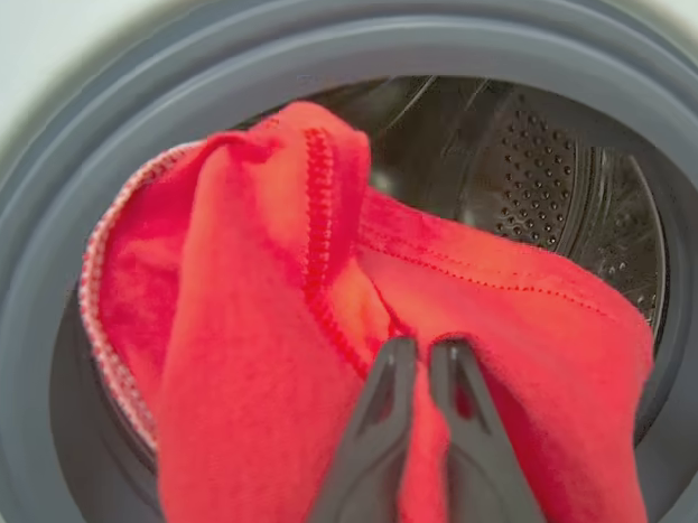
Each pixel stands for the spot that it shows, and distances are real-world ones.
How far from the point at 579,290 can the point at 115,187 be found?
0.131m

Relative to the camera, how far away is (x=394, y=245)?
123mm

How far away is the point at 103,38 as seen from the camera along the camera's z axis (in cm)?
15.4

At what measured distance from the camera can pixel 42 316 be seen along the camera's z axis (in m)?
0.186

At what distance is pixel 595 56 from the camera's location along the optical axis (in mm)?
155

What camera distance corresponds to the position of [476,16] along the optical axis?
0.501 feet

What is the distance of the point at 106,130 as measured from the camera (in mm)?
163

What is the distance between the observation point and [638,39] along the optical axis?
15.4cm

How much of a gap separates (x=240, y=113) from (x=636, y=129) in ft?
0.408

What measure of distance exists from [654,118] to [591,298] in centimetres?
8.5

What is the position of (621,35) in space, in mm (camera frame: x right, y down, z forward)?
(81, -68, 153)

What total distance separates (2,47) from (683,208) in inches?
9.24

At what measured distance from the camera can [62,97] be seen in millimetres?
160

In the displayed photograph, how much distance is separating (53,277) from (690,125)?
0.207 m

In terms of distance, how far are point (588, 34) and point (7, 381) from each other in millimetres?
213

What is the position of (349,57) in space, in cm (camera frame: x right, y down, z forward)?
(0.0, -5.8, 15.6)

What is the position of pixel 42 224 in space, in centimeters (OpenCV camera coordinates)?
(-8.8, -1.1, 17.2)

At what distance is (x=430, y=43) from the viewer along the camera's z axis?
0.153 meters
